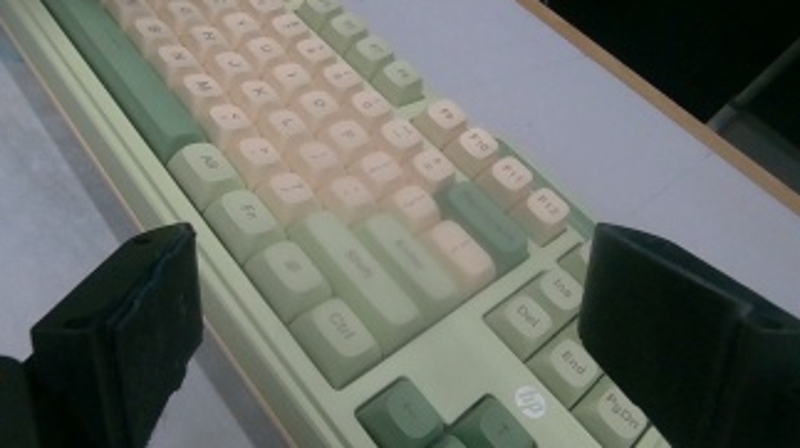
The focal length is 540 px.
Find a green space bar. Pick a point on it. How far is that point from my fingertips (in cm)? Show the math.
Where the fingertips would meet: pixel (390, 271), depth ≈ 11.2 cm
Green space bar: pixel (164, 122), depth ≈ 18.2 cm
Forward = object depth − fingertip depth = 18.2 − 11.2 = 7.0 cm
Right of the fingertips ≈ -7.1 cm
Down from the fingertips ≈ -4.6 cm
Straight-line distance = √(forward² + right² + down²) = √(7.0² + (-7.1)² + (-4.6)²) = 11.0 cm
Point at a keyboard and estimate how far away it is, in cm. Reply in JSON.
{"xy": [395, 238], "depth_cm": 17.9}
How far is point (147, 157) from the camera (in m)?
0.178
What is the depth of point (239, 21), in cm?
23.3
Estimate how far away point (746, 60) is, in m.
1.373
